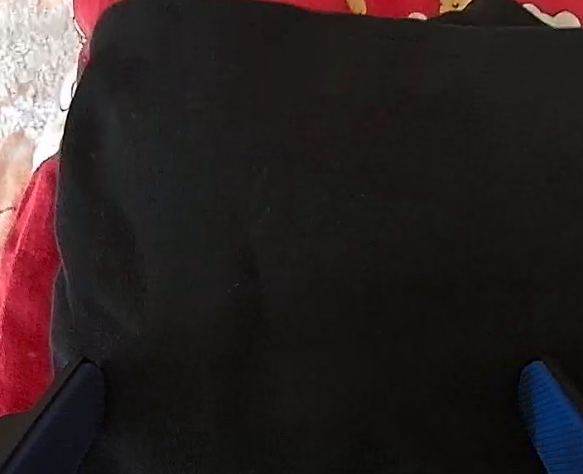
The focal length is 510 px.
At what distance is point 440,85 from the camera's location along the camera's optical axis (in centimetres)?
13.4

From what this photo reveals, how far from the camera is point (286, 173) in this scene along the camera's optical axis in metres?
0.121

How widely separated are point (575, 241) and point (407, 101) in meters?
0.058

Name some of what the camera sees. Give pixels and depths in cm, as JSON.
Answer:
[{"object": "black garment", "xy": [391, 193], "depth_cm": 11.8}]

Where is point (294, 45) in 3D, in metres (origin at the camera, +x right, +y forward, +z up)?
(0.001, 0.143, 0.056)

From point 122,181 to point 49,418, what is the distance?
2.51 inches

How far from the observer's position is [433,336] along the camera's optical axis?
0.348 ft

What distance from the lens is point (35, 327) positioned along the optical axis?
139 mm

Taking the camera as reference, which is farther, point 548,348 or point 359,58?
point 359,58

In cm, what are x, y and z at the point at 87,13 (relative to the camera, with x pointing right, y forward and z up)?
(-8.7, 18.8, 9.3)

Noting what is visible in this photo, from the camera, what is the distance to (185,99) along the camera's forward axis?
5.23 inches

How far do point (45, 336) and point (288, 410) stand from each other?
81 millimetres

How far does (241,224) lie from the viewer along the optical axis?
0.117 m

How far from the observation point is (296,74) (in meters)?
0.136

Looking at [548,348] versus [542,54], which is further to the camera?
[542,54]

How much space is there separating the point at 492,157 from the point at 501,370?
54 millimetres

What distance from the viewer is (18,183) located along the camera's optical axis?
181mm

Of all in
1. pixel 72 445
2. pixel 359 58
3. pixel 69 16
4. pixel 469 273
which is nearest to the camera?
pixel 72 445
